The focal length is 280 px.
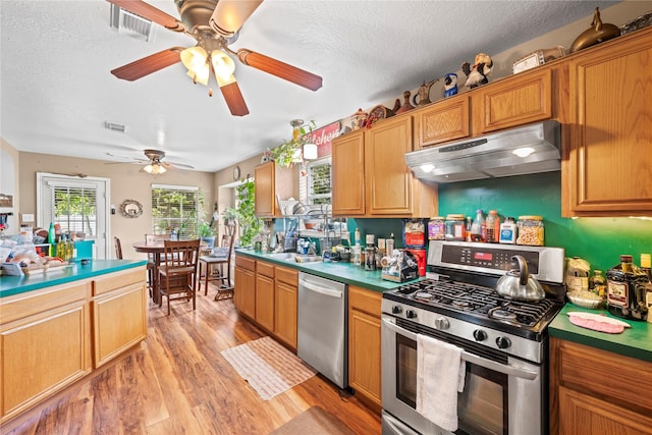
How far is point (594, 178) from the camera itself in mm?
1315

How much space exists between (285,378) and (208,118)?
2.87 m

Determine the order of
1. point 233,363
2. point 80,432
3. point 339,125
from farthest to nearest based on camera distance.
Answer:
point 339,125 > point 233,363 > point 80,432

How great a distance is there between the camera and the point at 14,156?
4.33 metres

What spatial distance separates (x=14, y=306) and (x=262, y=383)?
173 cm

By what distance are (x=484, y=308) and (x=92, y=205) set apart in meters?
6.62

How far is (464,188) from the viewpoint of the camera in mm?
2066

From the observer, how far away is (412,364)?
162cm

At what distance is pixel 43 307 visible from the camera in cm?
190

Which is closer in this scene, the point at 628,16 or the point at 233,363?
the point at 628,16

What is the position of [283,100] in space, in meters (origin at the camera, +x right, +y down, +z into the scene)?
(-0.42, -1.15, 2.71)

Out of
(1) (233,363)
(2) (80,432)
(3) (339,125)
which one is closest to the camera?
(2) (80,432)

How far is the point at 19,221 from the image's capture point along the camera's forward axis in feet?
14.7

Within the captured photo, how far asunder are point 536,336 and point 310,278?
1.62m

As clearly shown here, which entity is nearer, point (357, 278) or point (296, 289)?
point (357, 278)

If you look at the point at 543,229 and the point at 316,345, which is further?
the point at 316,345

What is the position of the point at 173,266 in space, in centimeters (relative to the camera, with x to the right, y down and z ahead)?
(-220, 71, 399)

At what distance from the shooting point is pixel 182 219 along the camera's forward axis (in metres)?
6.45

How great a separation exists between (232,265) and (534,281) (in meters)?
5.28

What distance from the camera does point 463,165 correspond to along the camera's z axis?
67.7 inches

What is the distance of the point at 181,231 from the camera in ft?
20.9

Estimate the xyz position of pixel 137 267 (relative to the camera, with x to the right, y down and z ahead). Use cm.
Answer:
(-188, 50, 275)

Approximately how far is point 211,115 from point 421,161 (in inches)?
97.0
